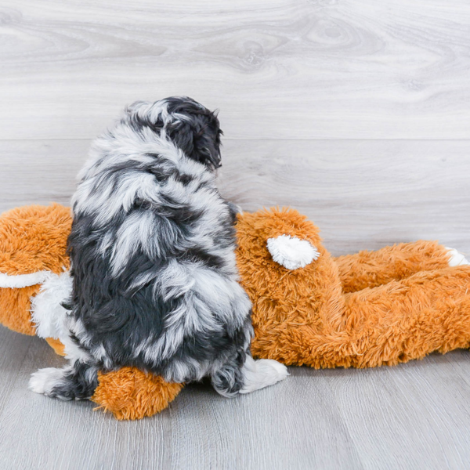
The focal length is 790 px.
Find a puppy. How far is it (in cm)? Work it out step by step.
Position in the image: (155, 262)
Edges: (155, 102), (157, 374)
Apparent span = √((157 - 155)² + (374 - 102)²) = 272 px
Real span ≈ 26.2 cm
Distance from the camera = focal length · real span / apparent span = 790 · 26.2 / 272 = 76.1 cm
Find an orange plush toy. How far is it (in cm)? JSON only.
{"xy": [278, 294], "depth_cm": 84.6}
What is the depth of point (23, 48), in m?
0.927
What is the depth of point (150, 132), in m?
0.785
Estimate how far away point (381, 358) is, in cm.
85.5
